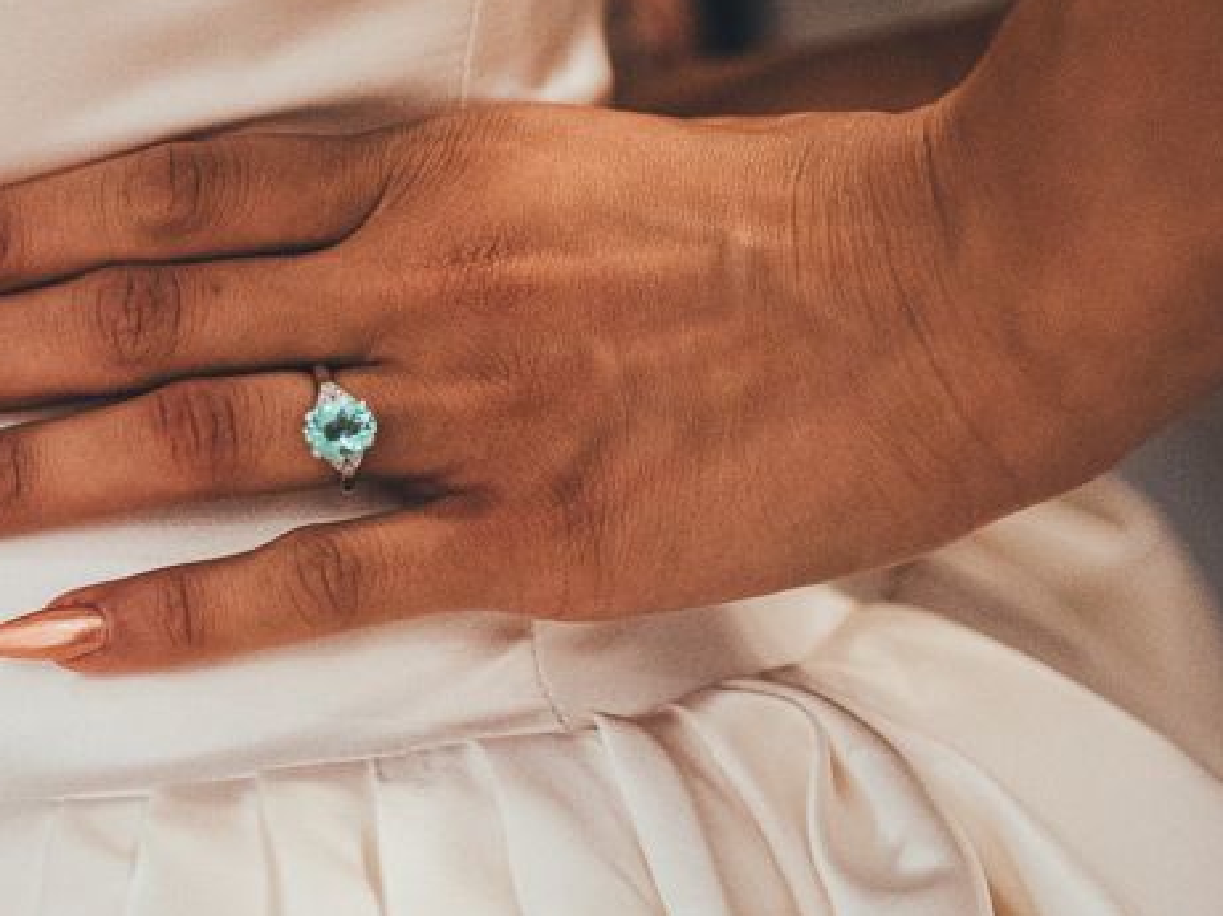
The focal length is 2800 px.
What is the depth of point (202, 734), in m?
0.422
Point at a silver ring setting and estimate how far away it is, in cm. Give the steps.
Position in the image: (338, 428)
Edges: (319, 365), (351, 489)
Size in the image = sqrt((351 - 319)^2 + (489 - 365)^2) = 128 px
Physical size: about 1.9 cm
Depth = focal length * physical size / size in the image = 2800 * 1.9 / 128 = 41.6 cm
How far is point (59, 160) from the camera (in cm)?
40.9
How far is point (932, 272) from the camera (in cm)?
40.3
